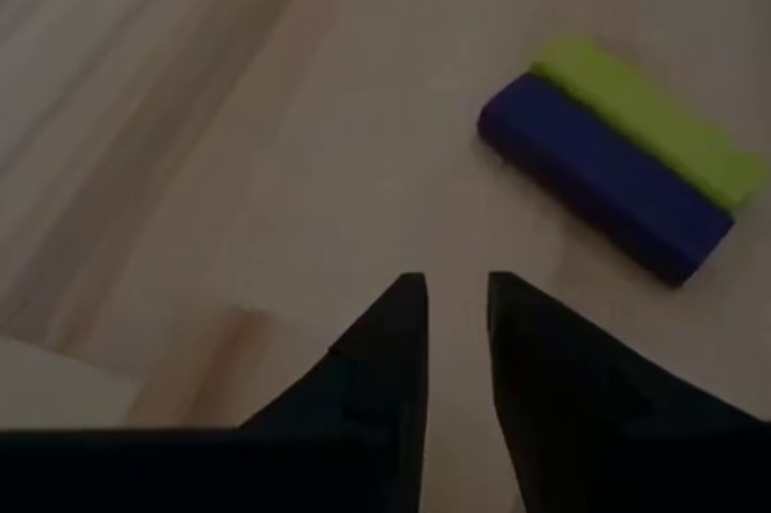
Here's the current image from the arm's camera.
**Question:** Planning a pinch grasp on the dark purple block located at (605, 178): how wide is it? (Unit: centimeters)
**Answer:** 2.6 centimeters

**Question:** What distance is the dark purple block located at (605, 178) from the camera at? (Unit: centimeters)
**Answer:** 17.2 centimeters

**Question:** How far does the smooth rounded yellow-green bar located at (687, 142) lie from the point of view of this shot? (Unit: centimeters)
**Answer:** 18.2 centimeters

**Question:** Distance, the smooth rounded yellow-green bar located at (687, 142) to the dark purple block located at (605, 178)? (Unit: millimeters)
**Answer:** 32 millimeters

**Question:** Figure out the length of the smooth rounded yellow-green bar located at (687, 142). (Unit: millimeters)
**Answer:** 76 millimeters

